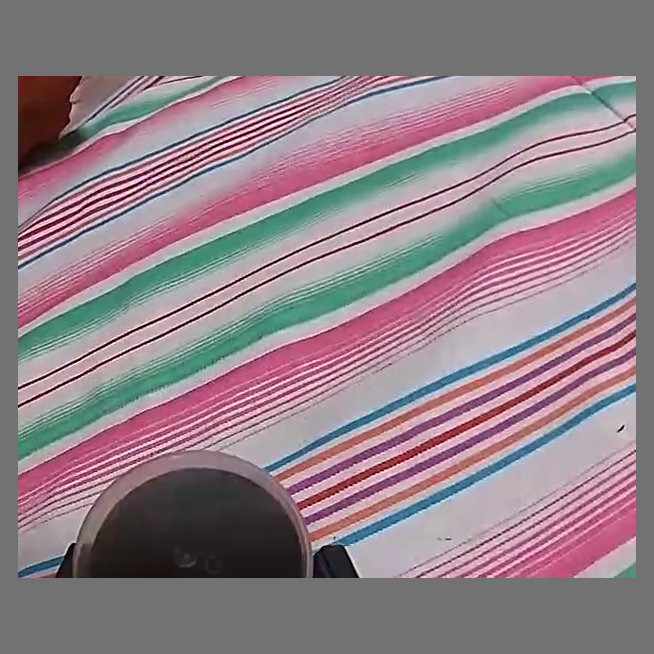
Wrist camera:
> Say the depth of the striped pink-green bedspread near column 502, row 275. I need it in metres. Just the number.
0.202
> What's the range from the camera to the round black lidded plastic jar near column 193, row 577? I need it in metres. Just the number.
0.092
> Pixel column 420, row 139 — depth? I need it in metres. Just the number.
0.252
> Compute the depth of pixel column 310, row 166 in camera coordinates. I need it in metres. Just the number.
0.252
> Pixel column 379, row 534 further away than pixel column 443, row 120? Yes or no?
No
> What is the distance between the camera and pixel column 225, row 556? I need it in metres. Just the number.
0.095
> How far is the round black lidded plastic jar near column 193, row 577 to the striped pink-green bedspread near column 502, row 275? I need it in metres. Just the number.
0.153
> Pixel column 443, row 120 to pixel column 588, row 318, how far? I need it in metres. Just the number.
0.120
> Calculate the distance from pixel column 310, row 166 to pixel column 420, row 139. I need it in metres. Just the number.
0.052
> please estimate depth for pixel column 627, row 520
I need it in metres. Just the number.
0.146
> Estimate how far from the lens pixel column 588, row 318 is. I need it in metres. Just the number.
0.188
